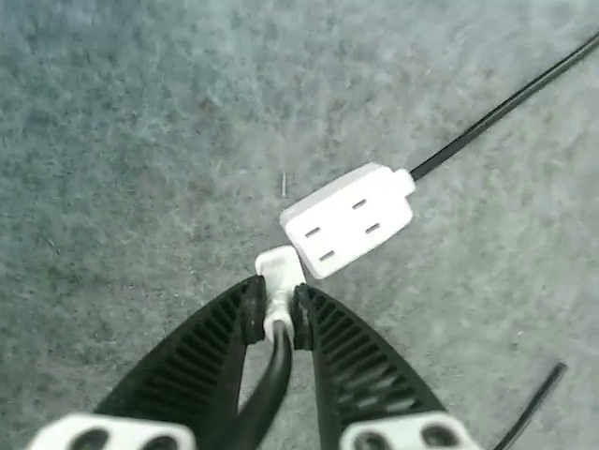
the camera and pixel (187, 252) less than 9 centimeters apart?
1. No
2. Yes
1. No
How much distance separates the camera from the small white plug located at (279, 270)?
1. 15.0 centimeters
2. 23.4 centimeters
1. 15.0 centimeters
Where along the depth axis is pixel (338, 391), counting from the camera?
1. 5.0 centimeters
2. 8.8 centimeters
2. 8.8 centimeters
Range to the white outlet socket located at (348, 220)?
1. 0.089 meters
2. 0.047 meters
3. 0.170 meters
3. 0.170 meters
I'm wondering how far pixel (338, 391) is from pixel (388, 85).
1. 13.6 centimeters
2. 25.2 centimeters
1. 13.6 centimeters
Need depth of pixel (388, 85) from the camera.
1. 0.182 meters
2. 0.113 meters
1. 0.182 meters
